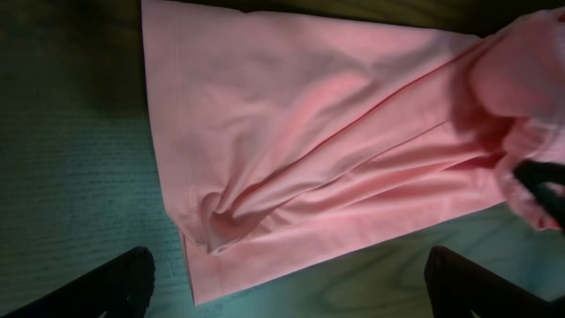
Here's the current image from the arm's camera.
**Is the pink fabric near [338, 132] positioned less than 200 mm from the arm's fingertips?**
Yes

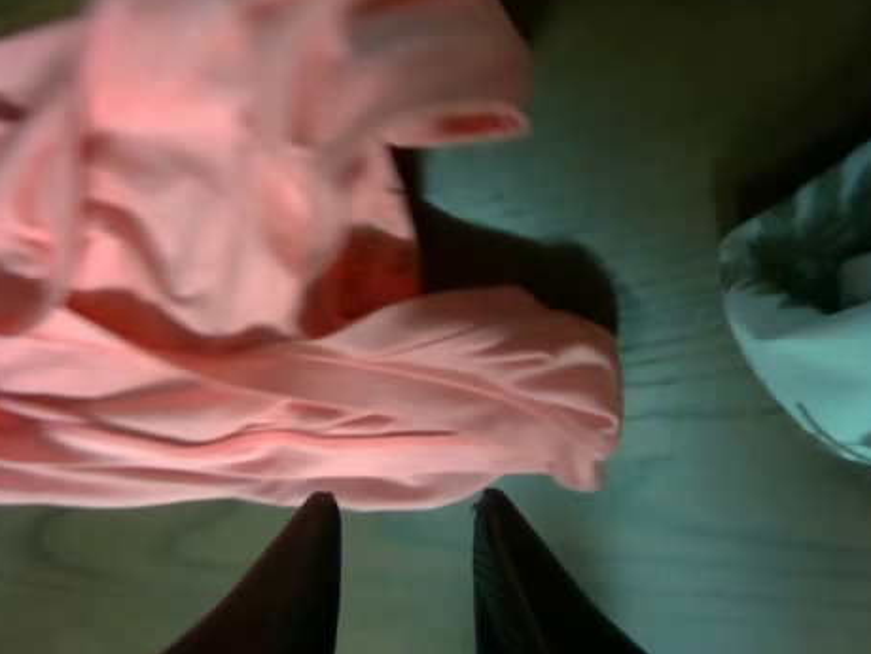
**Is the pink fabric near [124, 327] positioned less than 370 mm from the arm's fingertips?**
Yes

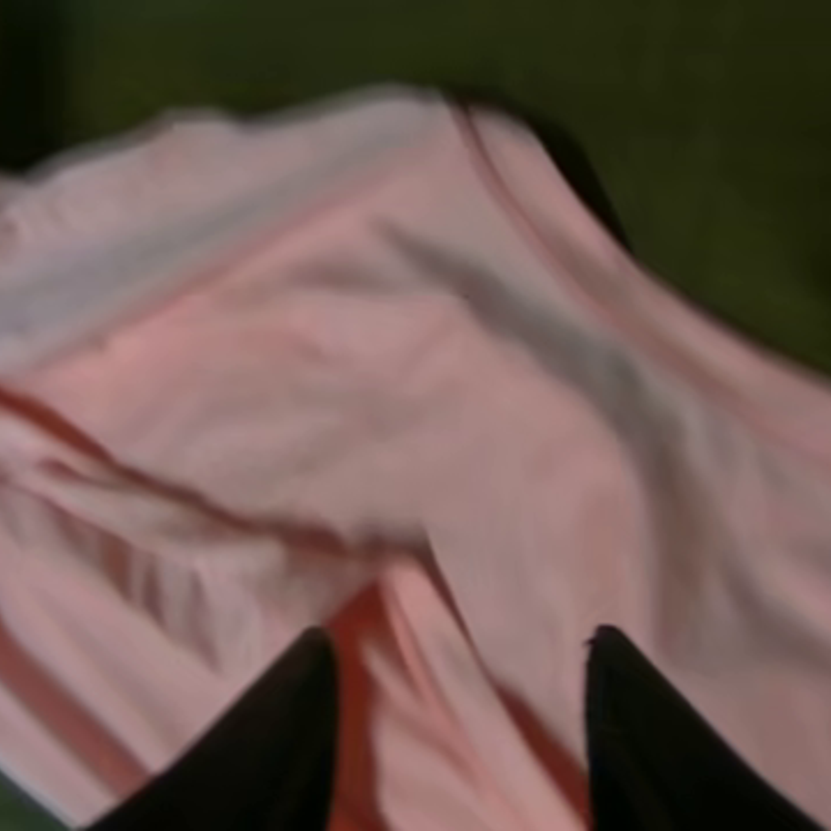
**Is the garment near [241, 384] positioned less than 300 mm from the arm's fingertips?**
Yes

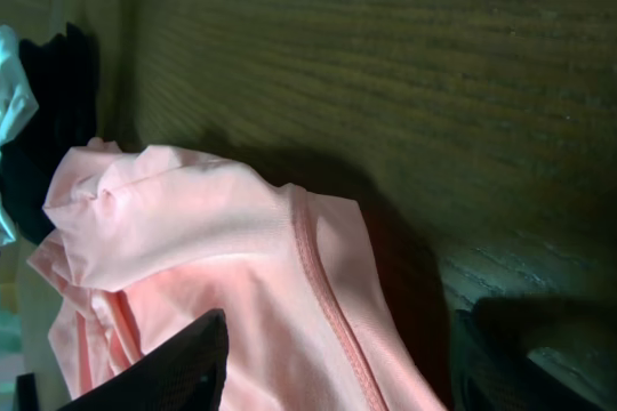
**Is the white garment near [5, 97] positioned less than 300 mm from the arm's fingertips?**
No

